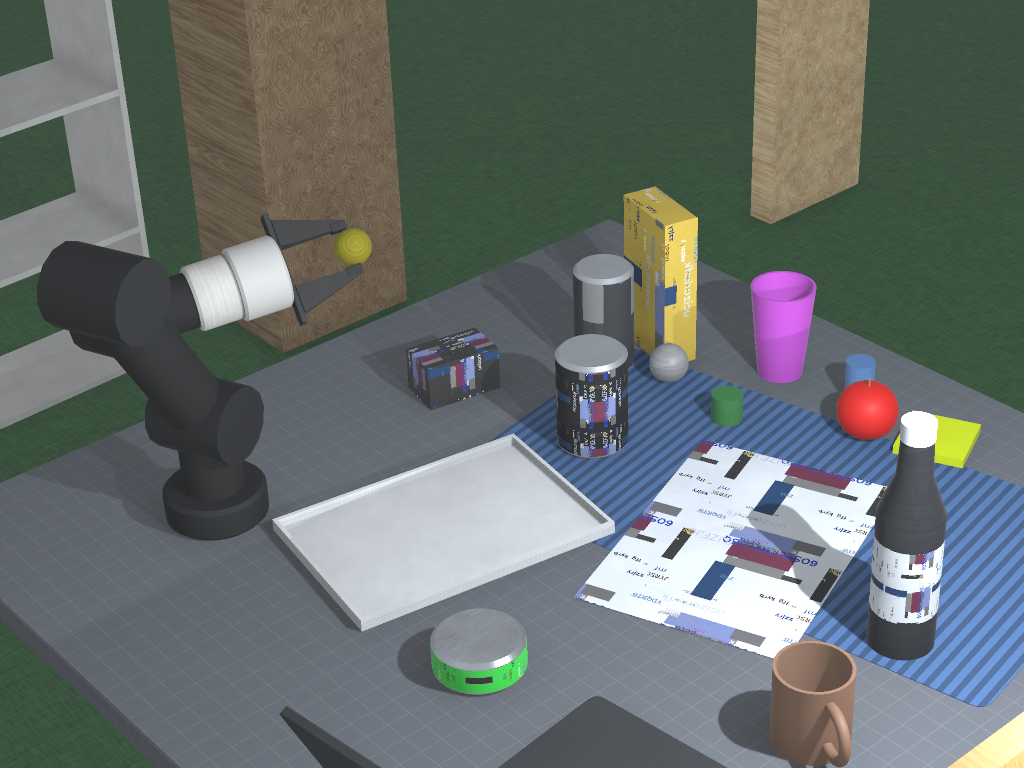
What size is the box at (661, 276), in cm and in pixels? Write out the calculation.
Real size ~ 16.8 cm
Opposite edges: (661, 190), (661, 344)
Apparent size = 344 - 190 = 154 px
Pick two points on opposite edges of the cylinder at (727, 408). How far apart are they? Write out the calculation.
Real size ~ 4.1 cm
Opposite edges: (727, 386), (727, 425)
Apparent size = 425 - 386 = 39 px
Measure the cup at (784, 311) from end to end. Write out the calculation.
Real size ~ 12.0 cm
Opposite edges: (784, 271), (784, 382)
Apparent size = 382 - 271 = 111 px
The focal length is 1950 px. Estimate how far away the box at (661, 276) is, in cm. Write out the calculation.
Distance from the camera = focal length * real size / apparent size = 1950 * 16.8 / 154 = 212.7 cm
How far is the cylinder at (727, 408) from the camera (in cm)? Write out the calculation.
Distance from the camera = focal length * real size / apparent size = 1950 * 4.1 / 39 = 205.0 cm
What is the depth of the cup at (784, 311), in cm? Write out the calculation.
Distance from the camera = focal length * real size / apparent size = 1950 * 12.0 / 111 = 210.8 cm
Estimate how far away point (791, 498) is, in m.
1.93
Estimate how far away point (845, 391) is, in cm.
200.5
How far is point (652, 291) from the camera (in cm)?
212.8
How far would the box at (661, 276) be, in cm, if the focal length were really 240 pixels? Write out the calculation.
Distance from the camera = focal length * real size / apparent size = 240 * 16.8 / 154 = 26.2 cm
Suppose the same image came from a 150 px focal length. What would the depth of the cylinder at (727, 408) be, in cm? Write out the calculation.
Distance from the camera = focal length * real size / apparent size = 150 * 4.1 / 39 = 15.8 cm
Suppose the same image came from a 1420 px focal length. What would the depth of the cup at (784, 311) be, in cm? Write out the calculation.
Distance from the camera = focal length * real size / apparent size = 1420 * 12.0 / 111 = 153.5 cm
